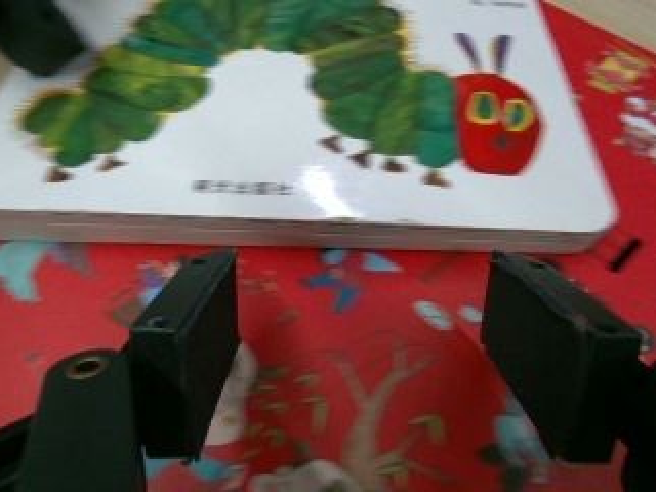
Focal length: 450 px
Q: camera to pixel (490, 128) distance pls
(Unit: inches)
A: 5
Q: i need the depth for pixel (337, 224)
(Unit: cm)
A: 11
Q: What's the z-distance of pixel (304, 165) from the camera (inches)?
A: 5
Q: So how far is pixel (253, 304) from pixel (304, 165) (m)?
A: 0.04
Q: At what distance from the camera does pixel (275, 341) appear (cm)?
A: 11
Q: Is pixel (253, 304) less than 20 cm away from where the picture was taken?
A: yes
